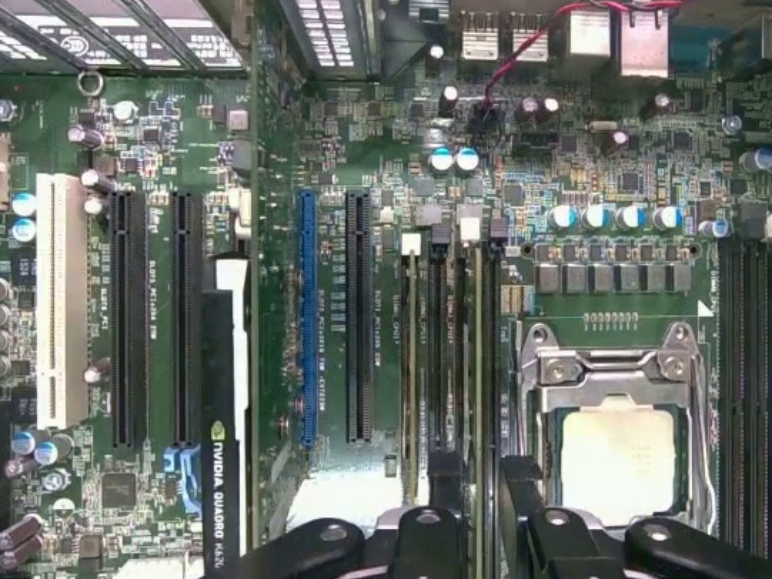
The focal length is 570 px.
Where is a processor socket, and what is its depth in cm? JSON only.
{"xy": [620, 448], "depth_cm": 21.0}
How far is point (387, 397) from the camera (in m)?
0.21
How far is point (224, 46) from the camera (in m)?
0.18
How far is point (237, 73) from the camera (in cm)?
20.3
